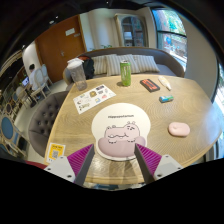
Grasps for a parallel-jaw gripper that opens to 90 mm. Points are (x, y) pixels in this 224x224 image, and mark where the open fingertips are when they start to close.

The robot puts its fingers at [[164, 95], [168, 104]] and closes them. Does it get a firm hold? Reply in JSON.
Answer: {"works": true}

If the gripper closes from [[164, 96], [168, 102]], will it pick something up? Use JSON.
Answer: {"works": true}

